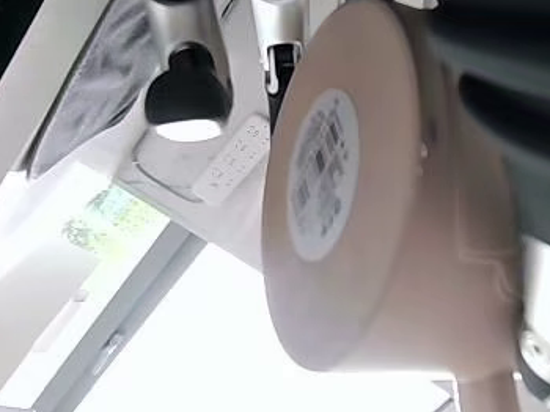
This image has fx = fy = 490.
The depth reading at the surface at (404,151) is 72 millimetres.
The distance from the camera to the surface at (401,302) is 75 millimetres.
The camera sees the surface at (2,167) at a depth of 459 millimetres.
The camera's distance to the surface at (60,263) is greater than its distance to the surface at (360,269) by 890 millimetres.
